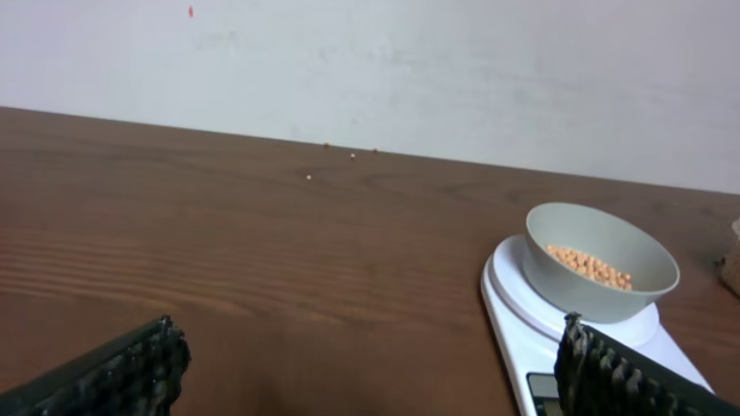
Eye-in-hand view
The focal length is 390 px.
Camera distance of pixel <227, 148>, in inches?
About 22.0 in from the camera.
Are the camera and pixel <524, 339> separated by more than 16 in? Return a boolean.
False
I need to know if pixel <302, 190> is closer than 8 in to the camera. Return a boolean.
False
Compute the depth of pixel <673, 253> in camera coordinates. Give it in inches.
About 19.1 in.
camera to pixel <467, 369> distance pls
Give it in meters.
Roughly 0.295 m.
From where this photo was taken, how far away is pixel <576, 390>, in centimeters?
8.7 cm or so.
